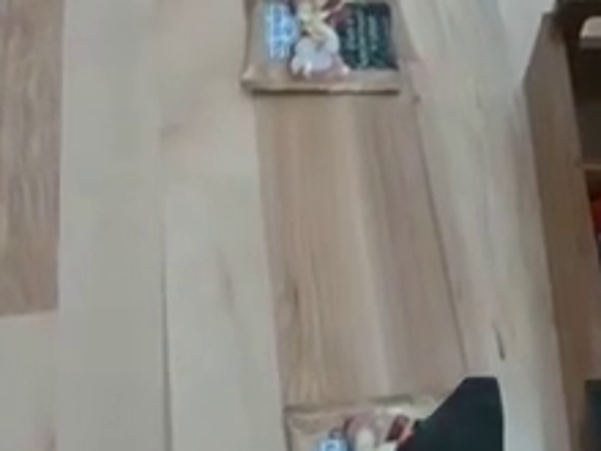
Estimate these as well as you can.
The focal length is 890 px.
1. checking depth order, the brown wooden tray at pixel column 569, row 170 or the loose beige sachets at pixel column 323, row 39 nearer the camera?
It looks like the brown wooden tray is nearer.
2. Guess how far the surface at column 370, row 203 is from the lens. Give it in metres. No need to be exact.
Maybe 0.41m.
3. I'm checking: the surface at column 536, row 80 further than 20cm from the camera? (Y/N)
Y
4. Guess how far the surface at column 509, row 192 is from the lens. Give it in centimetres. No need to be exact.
Roughly 41cm.
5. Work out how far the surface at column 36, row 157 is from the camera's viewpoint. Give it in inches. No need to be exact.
About 17in from the camera.
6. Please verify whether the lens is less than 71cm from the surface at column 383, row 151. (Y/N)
Y
